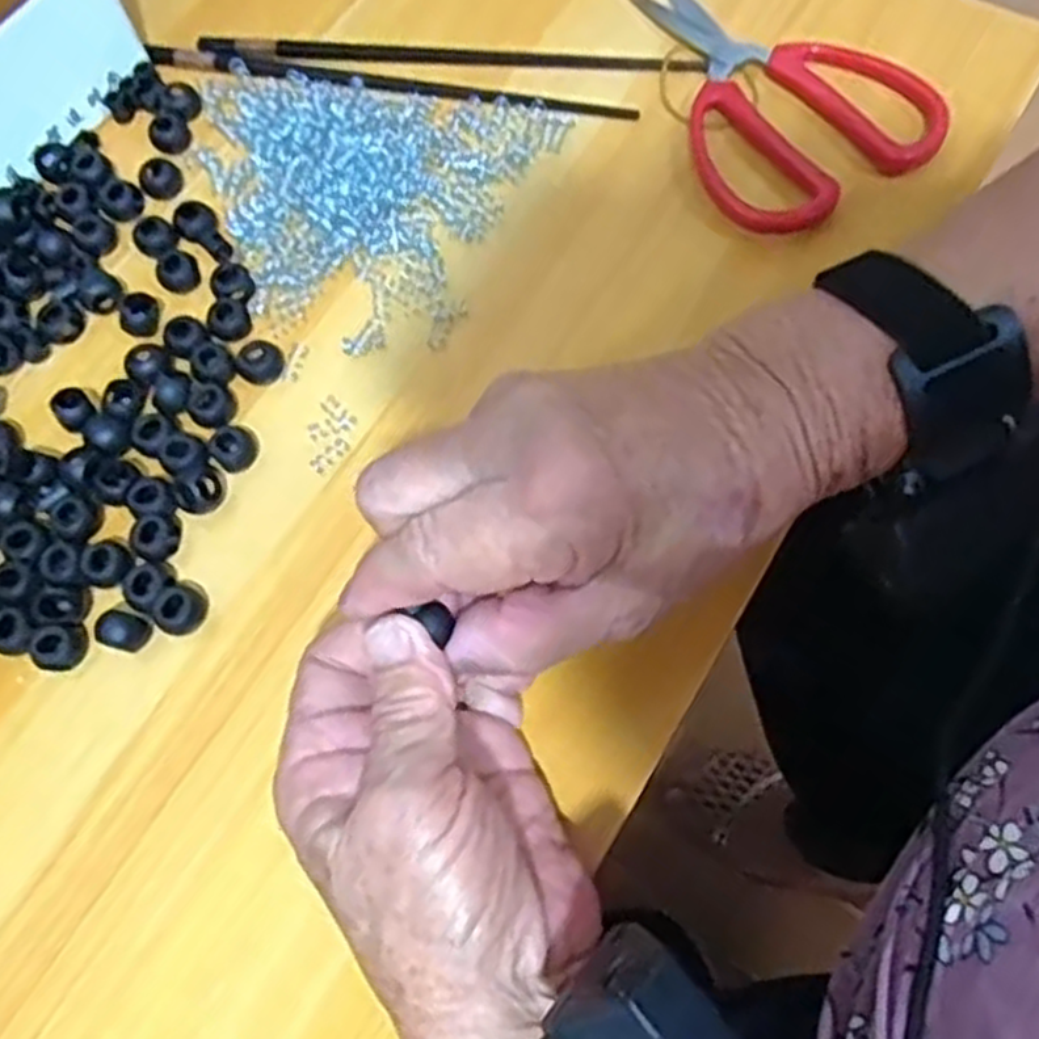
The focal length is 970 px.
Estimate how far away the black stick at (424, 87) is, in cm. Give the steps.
Edges: (150, 54), (640, 111)
True size ≈ 22.5 cm
Size in pixels = √((640 - 150)² + (111 - 54)²) = 493 px
Depth = focal length · true size / size in pixels = 970 · 22.5 / 493 = 44.3 cm
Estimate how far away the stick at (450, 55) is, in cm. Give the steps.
Edges: (197, 46), (706, 68)
True size ≈ 23.4 cm
Size in pixels = √((706 - 197)² + (68 - 46)²) = 509 px
Depth = focal length · true size / size in pixels = 970 · 23.4 / 509 = 44.6 cm
